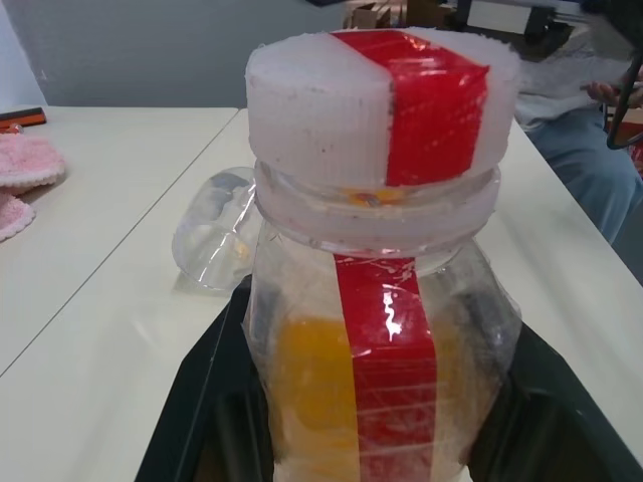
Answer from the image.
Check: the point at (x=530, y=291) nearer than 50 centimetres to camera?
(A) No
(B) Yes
B
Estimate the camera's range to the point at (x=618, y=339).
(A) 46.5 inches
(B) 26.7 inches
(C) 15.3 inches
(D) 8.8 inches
D
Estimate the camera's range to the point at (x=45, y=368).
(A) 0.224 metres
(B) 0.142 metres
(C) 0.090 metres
A
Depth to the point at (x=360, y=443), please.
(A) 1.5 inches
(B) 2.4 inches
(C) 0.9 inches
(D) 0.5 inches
B
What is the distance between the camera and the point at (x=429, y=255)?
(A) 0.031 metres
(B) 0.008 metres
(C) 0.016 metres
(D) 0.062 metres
D
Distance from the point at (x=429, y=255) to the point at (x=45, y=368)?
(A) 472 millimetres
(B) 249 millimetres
B
